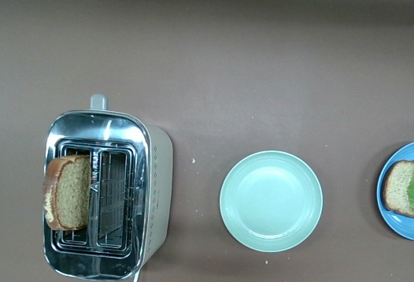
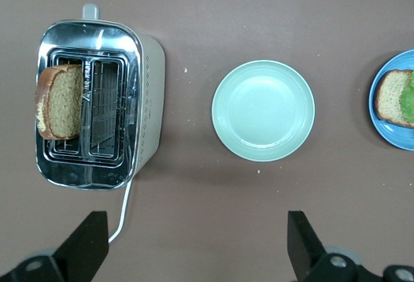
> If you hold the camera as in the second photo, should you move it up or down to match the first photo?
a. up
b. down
a
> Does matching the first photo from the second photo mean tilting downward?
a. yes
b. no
b
